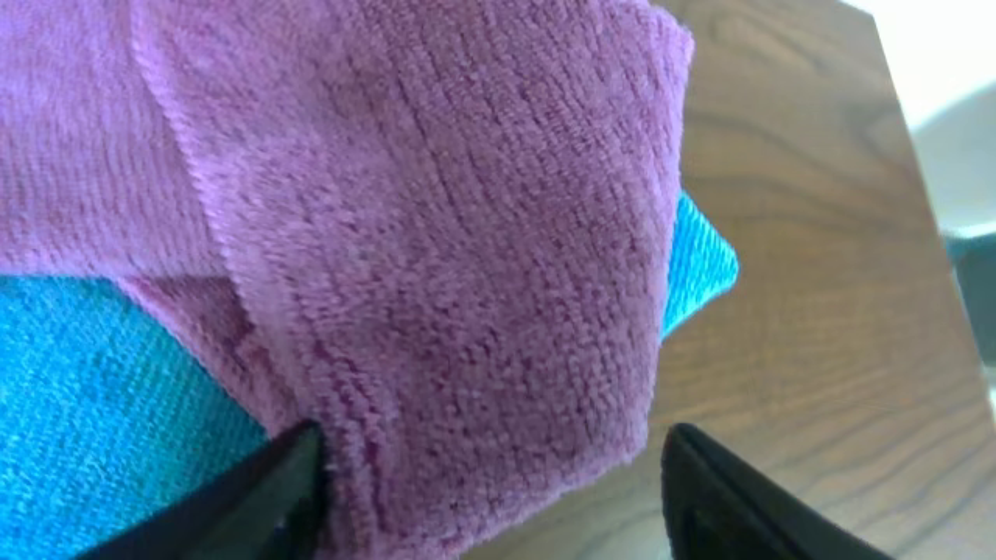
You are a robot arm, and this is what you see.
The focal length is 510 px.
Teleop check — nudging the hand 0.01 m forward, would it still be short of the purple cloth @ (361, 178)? yep
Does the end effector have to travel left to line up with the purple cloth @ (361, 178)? yep
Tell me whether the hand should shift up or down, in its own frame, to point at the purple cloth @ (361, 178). up
